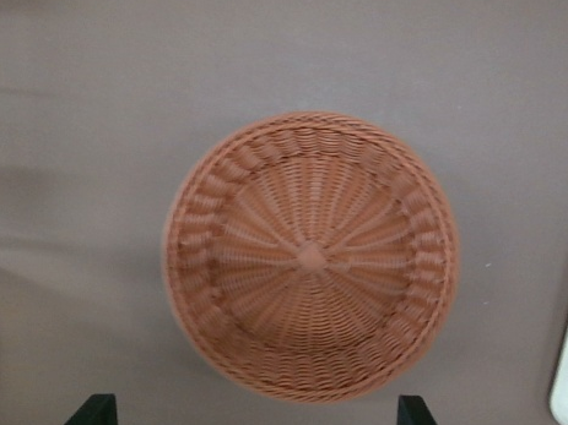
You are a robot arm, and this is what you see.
Measure the point at [281, 311] to the point at [324, 377], straight line. [cm] Digits only.
Answer: 8.4
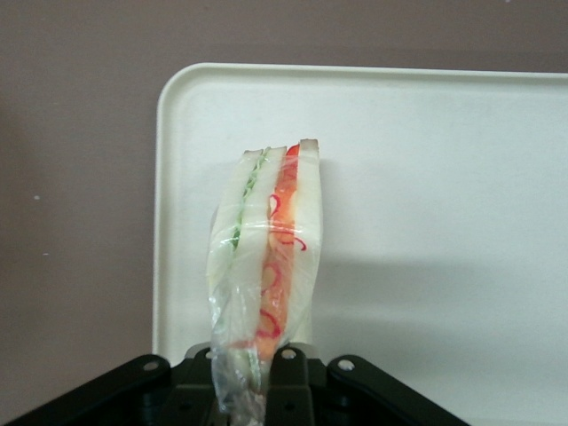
Measure the point at [521, 374] to the point at [18, 223], straight line. [cm] Digits only.
Answer: 38.9
